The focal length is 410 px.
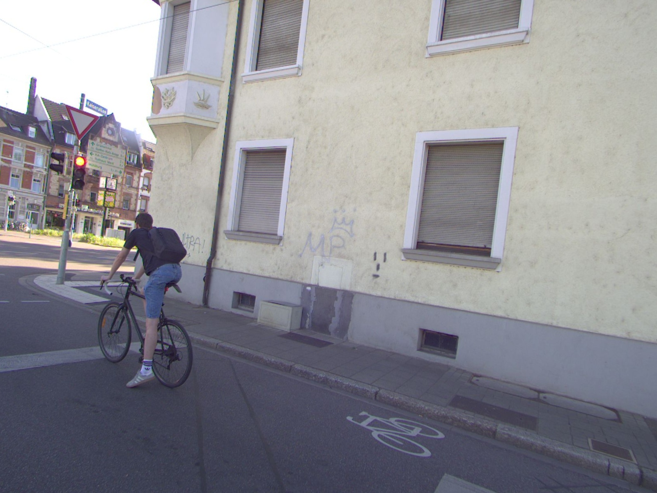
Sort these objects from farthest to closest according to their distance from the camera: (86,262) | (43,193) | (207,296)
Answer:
(43,193)
(86,262)
(207,296)

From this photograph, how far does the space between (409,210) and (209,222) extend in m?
4.62

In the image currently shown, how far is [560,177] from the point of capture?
5.97 metres

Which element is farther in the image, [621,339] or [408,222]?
[408,222]

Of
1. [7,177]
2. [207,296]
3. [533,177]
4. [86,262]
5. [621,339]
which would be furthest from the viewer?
[7,177]

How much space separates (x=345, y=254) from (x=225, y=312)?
2940 mm

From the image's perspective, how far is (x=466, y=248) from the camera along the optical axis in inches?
262

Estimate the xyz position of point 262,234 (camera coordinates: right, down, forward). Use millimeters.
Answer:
(-1391, -233, 8429)

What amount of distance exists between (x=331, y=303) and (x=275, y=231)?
6.64ft

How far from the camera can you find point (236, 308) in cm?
863

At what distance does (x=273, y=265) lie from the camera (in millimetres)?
8166

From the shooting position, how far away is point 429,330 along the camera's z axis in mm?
6581

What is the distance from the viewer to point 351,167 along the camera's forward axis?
7.49m

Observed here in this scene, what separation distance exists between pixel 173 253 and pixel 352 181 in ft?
13.5

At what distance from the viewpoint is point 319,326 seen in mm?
7467

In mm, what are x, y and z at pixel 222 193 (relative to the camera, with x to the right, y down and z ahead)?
(-2346, -1128, 8870)

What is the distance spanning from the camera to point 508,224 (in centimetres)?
621

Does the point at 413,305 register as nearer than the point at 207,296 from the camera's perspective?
Yes

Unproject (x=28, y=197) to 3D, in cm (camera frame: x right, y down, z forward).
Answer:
(-3895, -616, 5070)

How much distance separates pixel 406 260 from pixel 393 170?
4.99ft

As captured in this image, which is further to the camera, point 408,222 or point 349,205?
point 349,205

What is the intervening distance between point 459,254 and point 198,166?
6142 mm

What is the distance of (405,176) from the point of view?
276 inches
